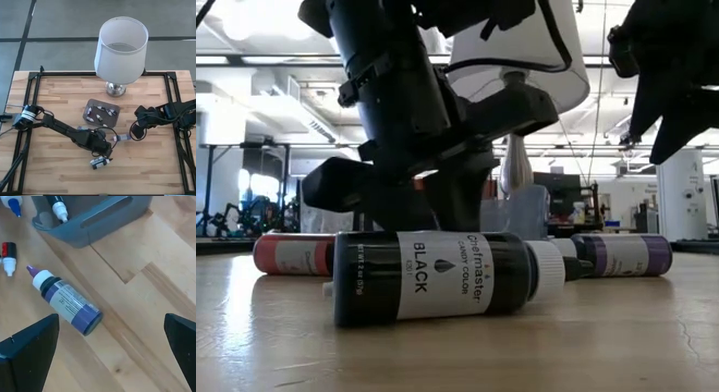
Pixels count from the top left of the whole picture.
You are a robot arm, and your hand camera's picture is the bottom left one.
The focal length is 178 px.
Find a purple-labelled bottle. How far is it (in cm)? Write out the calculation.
Pixel: (68, 302)
Edges: (52, 306), (71, 285)
Span in pixels = sqrt((71 - 52)^2 + (306 - 285)^2) = 28 px
Real span ≈ 3.4 cm
Depth = focal length * real span / span in pixels = 178 * 3.4 / 28 = 21.6 cm
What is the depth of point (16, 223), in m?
0.27
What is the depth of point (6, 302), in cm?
26.4
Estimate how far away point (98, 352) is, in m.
0.23
